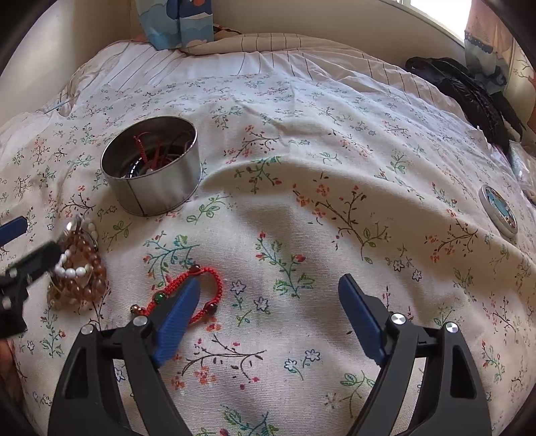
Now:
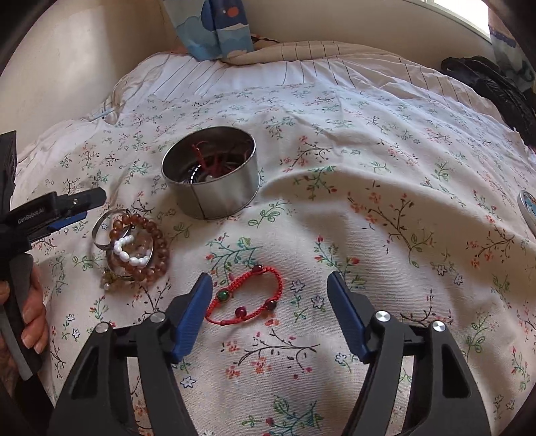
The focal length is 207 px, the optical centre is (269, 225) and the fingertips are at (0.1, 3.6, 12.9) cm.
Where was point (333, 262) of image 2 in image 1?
[277, 260]
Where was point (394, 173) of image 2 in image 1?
[346, 164]
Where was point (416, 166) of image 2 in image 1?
[371, 158]
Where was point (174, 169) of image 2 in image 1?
[115, 162]
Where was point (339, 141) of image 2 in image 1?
[287, 130]
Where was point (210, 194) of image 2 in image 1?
[147, 188]
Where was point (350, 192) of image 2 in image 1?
[296, 184]
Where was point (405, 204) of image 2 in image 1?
[356, 197]
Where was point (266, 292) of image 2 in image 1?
[205, 294]
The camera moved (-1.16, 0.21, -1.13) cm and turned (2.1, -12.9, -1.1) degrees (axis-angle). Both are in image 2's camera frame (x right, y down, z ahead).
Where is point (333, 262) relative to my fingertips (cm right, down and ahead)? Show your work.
In image 1: (277, 260)
Lens distortion: small
Without the rotation = (277, 260) rotated by (-2.1, 12.9, 1.1) degrees = (324, 270)
Shift in x = 324 − 333 = -9 px, too small to triangulate
Depth ≈ 14.8 cm
Right of the camera ≈ 4.8 cm
Down from the camera ≈ 2.8 cm
From the fingertips = (right, down, depth) − fingertips = (4.8, 2.8, 14.8) − (0.1, 3.6, 12.9) = (4.7, -0.8, 1.9) cm
Is that point where the fingertips would close? no
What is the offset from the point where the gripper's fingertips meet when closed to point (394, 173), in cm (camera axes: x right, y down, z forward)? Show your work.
In image 1: (346, 164)
Lens distortion: too large to triangulate
Depth ≈ 16.8 cm
Right of the camera ≈ 12.1 cm
Down from the camera ≈ -5.0 cm
From the fingertips = (right, down, depth) − fingertips = (12.1, -5.0, 16.8) − (0.1, 3.6, 12.9) = (12.0, -8.6, 3.9) cm
Is that point where the fingertips would close? no
